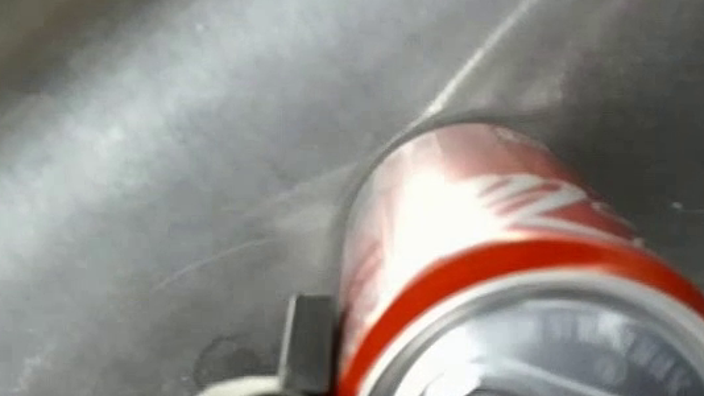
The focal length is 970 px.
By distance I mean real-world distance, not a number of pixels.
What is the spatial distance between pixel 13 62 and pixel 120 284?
0.054 metres

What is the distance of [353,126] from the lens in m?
0.217

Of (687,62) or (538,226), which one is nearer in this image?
(538,226)

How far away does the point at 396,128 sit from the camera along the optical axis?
21.7cm

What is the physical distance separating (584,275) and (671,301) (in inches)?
0.46

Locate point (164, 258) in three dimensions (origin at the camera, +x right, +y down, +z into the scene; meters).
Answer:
(-0.043, 0.014, 0.220)

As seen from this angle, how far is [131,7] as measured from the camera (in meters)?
0.209

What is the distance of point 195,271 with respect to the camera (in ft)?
0.725

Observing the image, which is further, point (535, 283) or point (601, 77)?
point (601, 77)

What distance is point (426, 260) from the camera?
138mm

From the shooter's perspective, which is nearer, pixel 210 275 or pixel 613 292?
pixel 613 292

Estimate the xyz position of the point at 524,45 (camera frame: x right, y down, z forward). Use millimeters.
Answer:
(37, -33, 214)

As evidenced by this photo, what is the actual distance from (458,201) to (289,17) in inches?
2.91

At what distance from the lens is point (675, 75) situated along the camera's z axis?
21.5 cm

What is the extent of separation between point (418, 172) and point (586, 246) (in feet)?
0.197

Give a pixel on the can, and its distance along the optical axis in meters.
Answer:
[488, 214], 0.147 meters

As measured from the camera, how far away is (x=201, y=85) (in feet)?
0.703

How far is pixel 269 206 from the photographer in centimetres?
22.0
